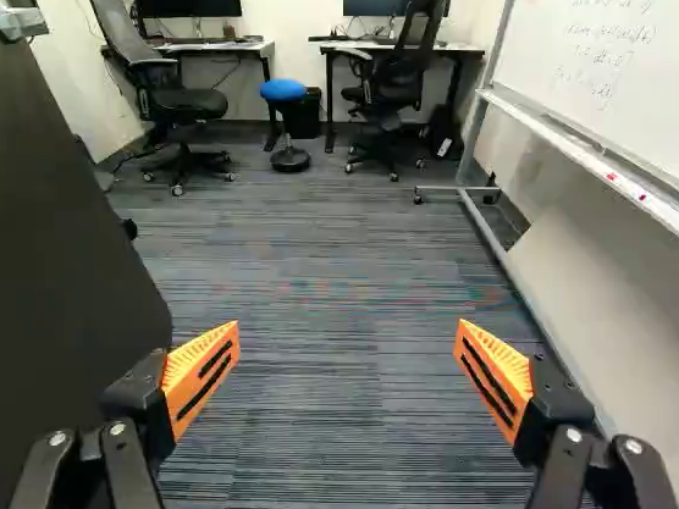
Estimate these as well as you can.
Report the depth value at pixel <312, 144>.
2.80 meters

does pixel <309, 331> exceed 0.81 meters in distance from the camera
Yes

Estimate how far pixel <268, 194> lies from pixel <309, 331> in the physical scene.
1.20 meters

Seen from the camera, which is farther off, pixel <375, 247> or pixel <89, 328>?
Pixel <375, 247>

If I drew a straight line from pixel <625, 76> to pixel <375, 247>, how long would it be?
1.11 meters

